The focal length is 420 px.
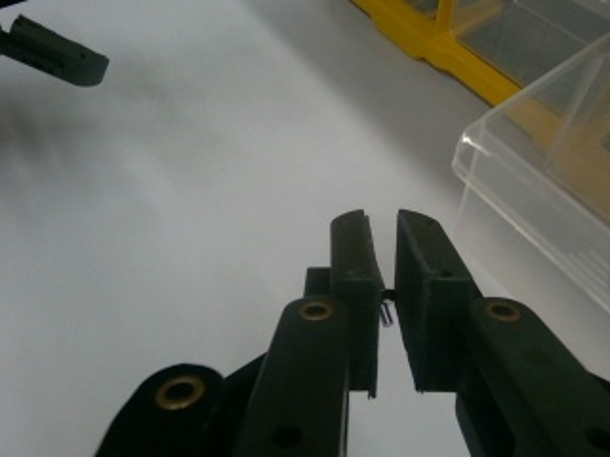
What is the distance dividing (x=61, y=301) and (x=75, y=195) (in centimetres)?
7.4

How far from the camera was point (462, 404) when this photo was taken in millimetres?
74

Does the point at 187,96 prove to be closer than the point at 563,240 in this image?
No

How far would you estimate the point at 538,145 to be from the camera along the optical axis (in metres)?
0.183

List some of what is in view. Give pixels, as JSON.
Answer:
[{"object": "clear drawer", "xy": [607, 191]}, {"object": "tiny dark screw", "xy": [384, 313]}]

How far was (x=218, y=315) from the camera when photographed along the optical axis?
0.731ft

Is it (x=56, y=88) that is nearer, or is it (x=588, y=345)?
(x=588, y=345)

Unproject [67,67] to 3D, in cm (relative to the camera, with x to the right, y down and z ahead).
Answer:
(-11.9, -8.1, 21.9)

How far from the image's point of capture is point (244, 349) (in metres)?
0.212

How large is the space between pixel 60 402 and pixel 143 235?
0.095 metres

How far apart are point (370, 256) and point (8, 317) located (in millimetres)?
233

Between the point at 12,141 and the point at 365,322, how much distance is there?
32.3cm

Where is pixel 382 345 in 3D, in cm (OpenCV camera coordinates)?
(3.9, 5.8, 20.3)

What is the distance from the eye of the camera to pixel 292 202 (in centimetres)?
25.4

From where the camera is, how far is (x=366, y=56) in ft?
1.033

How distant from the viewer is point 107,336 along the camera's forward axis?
0.224 metres

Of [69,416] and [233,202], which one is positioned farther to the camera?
[233,202]

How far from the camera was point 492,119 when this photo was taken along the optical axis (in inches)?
5.43
